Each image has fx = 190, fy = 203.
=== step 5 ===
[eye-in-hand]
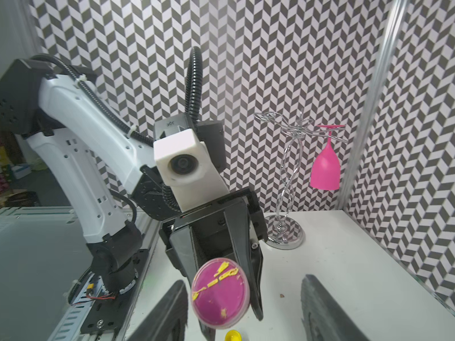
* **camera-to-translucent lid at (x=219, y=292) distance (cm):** 10.7
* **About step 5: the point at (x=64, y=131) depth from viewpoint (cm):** 32.3
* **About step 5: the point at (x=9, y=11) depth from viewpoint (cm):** 47.0
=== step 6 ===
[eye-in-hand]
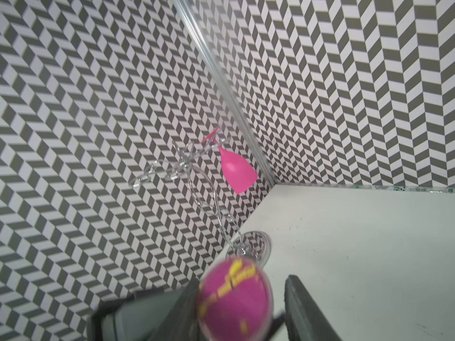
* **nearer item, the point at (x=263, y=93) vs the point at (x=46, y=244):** point at (x=46, y=244)
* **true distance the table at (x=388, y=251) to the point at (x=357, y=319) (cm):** 14.9
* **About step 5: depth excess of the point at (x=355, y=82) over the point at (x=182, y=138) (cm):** 49.6
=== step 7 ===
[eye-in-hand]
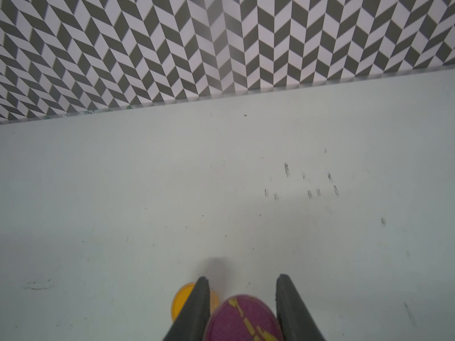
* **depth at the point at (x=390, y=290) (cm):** 16.9
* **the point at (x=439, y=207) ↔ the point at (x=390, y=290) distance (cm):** 11.5
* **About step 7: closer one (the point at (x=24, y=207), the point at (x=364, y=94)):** point at (x=24, y=207)
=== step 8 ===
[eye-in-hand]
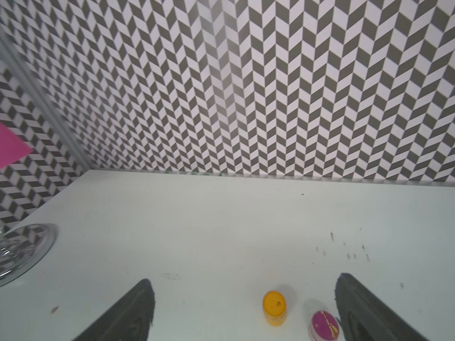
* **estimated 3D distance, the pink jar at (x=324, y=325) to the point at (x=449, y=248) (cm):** 30.0
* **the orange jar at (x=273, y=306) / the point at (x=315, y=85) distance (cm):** 37.9
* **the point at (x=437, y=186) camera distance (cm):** 44.1
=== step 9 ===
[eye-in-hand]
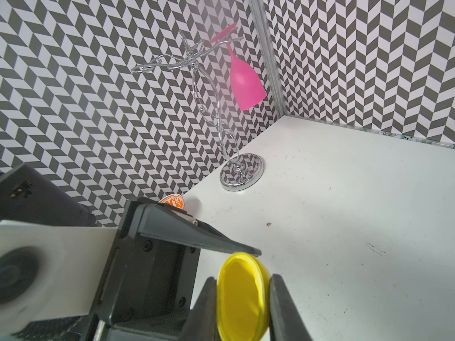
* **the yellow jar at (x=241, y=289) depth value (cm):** 8.5
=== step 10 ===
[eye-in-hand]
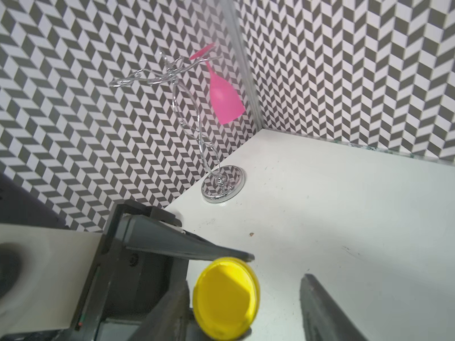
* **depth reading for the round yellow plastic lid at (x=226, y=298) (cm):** 8.9
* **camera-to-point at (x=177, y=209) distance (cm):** 60.7
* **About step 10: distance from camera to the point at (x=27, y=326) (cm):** 8.7
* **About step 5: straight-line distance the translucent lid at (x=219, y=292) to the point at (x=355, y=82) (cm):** 77.0
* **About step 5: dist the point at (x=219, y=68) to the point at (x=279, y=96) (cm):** 21.5
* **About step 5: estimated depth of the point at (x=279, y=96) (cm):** 63.9
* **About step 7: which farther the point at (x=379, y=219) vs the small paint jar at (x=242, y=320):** point at (x=379, y=219)
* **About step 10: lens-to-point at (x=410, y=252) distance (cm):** 31.0
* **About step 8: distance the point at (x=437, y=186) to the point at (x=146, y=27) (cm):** 73.7
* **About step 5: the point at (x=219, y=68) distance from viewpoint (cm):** 59.5
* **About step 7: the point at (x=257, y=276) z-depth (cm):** 19.1
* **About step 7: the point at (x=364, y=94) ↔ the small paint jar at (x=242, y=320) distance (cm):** 40.5
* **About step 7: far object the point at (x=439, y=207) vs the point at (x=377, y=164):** point at (x=377, y=164)
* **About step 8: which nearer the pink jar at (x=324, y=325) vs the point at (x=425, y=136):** pink jar at (x=324, y=325)
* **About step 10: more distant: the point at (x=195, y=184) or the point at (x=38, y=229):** point at (x=195, y=184)
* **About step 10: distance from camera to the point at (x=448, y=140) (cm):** 37.8
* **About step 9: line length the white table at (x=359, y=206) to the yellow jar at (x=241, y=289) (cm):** 40.3
